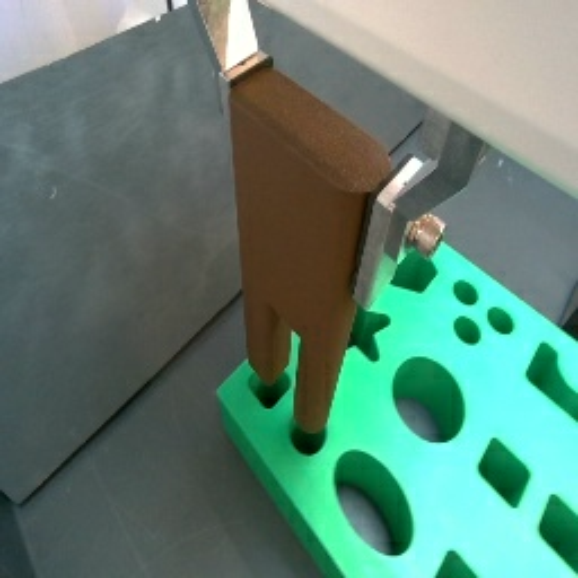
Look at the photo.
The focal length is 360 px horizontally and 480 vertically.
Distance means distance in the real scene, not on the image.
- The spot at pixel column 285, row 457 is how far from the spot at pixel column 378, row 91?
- 419 millimetres.
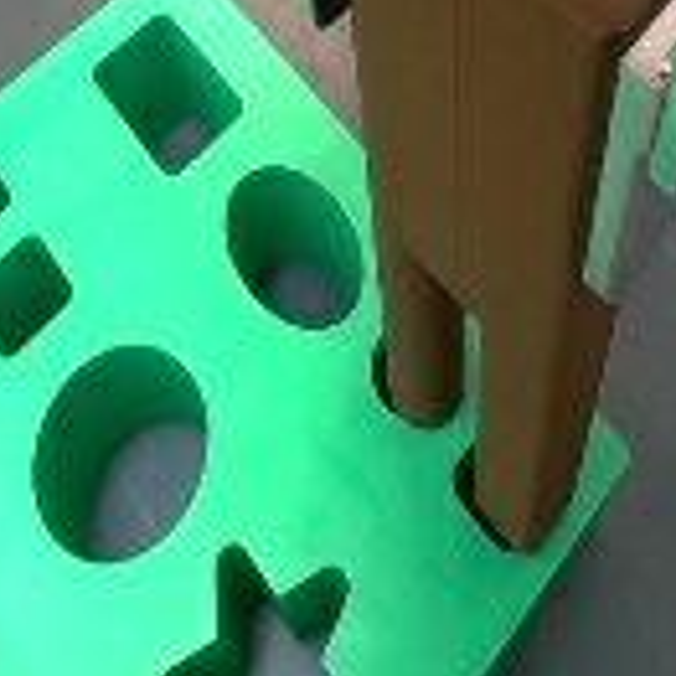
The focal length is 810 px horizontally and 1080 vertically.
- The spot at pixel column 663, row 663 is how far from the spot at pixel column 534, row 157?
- 197 millimetres.
